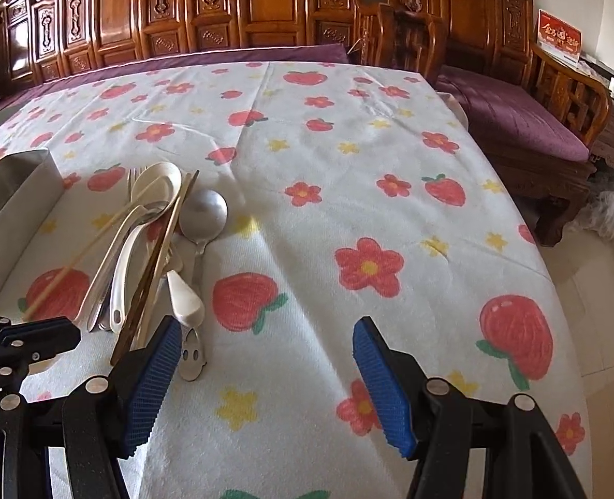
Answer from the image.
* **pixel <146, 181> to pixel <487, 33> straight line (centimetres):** 141.4
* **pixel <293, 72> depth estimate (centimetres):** 53.4
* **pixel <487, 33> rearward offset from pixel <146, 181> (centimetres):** 66.5
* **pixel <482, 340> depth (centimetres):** 20.5
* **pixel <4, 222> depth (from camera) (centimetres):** 20.0
